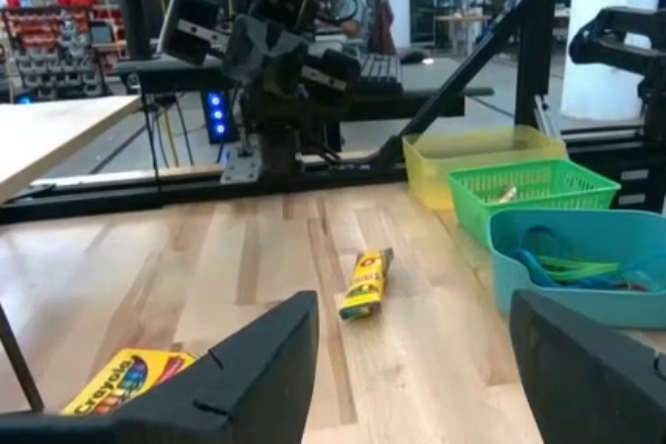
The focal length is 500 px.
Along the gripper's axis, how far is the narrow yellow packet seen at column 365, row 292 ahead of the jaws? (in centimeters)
26.4 centimeters
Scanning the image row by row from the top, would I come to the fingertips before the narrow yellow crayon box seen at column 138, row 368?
Yes
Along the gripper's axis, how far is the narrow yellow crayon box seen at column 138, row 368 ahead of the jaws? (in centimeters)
17.4 centimeters
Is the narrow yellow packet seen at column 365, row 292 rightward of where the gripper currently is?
No
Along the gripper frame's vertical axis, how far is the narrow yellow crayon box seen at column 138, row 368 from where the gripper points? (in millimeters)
144 millimeters down
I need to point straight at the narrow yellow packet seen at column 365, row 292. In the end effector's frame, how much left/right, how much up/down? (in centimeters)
1.7 centimeters left; 13.7 centimeters down
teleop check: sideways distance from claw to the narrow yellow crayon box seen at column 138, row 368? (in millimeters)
161 millimeters left
